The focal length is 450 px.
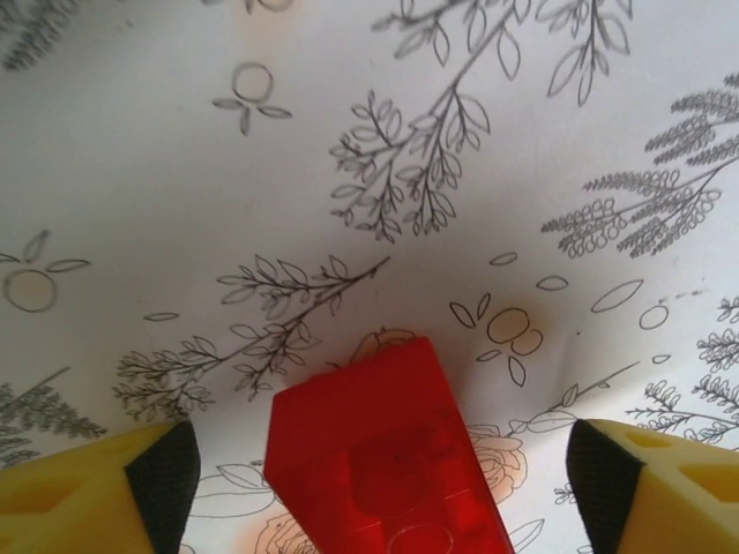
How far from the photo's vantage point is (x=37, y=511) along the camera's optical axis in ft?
0.221

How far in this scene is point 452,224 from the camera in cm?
8.0

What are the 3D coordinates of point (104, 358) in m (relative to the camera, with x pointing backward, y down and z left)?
(-0.083, 0.015, 0.050)

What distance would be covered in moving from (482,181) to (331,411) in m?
0.048

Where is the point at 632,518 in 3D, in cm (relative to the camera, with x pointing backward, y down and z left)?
(-7.2, 3.9, -4.2)

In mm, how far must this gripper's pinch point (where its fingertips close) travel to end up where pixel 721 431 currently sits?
87

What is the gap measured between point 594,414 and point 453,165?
69mm

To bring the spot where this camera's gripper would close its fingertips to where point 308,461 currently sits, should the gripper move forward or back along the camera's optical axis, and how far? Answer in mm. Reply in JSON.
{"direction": "back", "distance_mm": 21}

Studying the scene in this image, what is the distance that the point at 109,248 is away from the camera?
0.075 meters

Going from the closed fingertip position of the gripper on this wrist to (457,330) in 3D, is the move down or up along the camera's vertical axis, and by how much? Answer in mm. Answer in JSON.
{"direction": "up", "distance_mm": 24}

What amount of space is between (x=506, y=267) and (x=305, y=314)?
0.128 feet

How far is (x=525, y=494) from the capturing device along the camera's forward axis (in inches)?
4.45

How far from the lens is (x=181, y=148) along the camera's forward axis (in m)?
0.070

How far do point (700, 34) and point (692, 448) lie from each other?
0.068 meters

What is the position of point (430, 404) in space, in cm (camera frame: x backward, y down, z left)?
(-7.4, 2.1, -0.9)

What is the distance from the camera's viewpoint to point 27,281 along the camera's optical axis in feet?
0.248

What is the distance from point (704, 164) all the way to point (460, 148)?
0.152ft

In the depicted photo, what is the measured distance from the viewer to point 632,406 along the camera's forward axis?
0.342ft

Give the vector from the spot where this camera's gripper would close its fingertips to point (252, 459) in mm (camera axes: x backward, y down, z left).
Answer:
(-4, 5, 28)

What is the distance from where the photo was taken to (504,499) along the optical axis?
0.113 metres

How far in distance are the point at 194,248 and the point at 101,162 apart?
0.019 m

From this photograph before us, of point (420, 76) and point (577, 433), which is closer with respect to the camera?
point (420, 76)

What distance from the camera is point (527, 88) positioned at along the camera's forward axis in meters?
0.072
